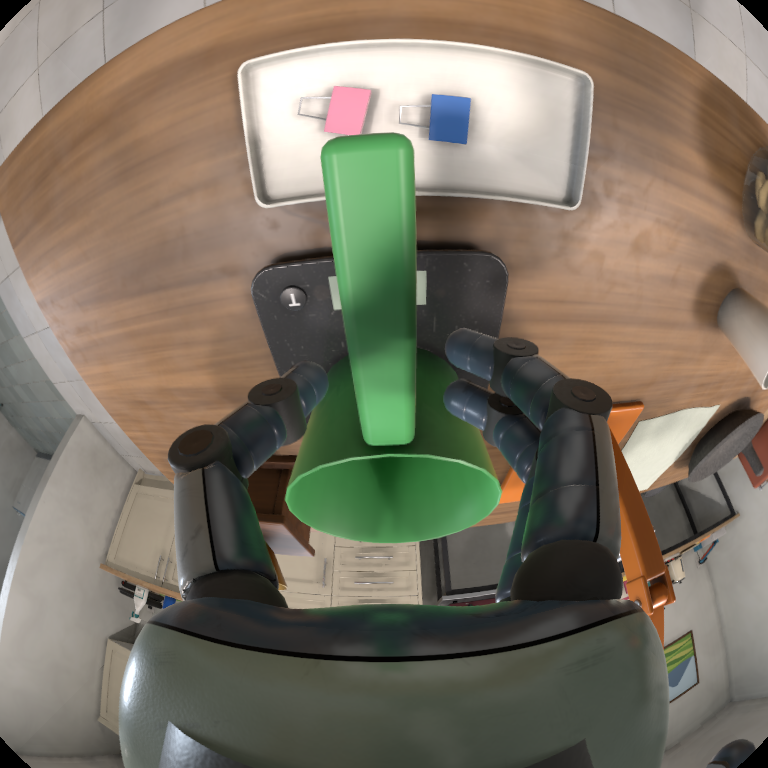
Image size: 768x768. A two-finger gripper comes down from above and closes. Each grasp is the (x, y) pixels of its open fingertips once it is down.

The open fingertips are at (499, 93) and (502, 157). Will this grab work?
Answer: No

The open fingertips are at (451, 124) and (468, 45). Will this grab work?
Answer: No

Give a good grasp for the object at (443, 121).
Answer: [[444, 88], [446, 153]]

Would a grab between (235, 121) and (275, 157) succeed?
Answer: No

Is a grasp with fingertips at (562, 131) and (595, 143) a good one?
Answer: Yes

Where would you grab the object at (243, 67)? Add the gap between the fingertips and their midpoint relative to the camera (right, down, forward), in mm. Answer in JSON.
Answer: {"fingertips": [[422, 27], [424, 68]], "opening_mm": 28, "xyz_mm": [21, -178, 97]}

